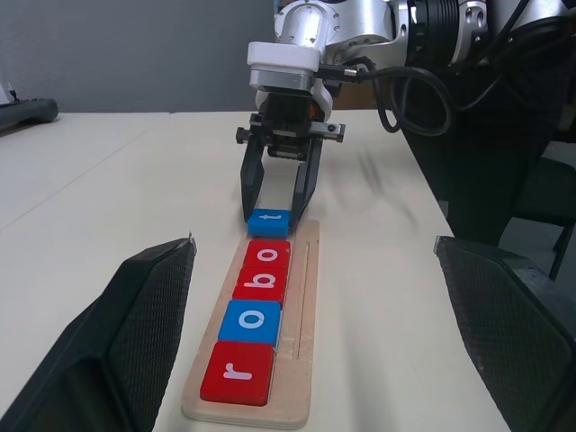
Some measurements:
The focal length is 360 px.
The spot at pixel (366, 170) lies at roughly 40.2 centimetres from the camera.
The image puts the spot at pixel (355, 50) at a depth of 30.7 centimetres.
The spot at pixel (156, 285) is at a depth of 7.5 centimetres.
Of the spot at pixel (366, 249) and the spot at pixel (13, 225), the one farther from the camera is the spot at pixel (13, 225).
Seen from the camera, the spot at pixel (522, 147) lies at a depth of 82.3 centimetres.
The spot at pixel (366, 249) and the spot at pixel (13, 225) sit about 31.7 centimetres from each other.
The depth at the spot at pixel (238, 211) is 33.8 centimetres.
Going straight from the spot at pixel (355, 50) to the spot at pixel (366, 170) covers 13.4 centimetres.
